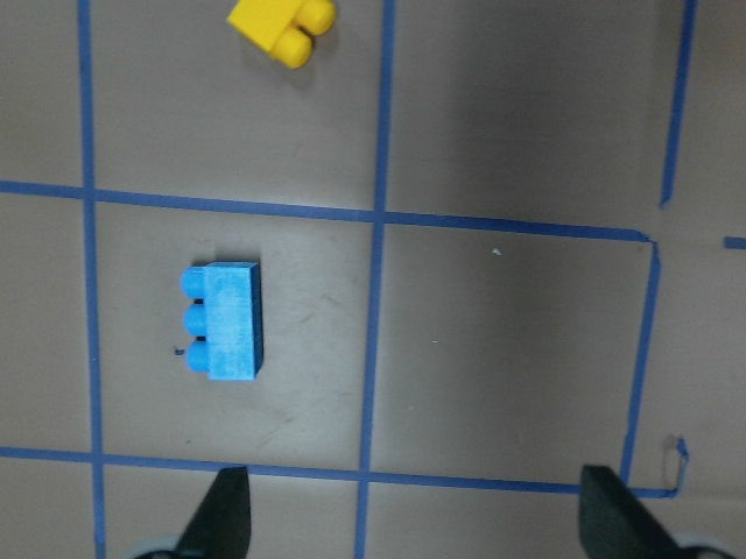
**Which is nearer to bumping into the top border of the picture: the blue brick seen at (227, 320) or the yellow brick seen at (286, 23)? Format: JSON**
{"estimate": "the yellow brick"}

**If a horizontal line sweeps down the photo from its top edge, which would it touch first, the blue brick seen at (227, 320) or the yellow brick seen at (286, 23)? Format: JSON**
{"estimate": "the yellow brick"}

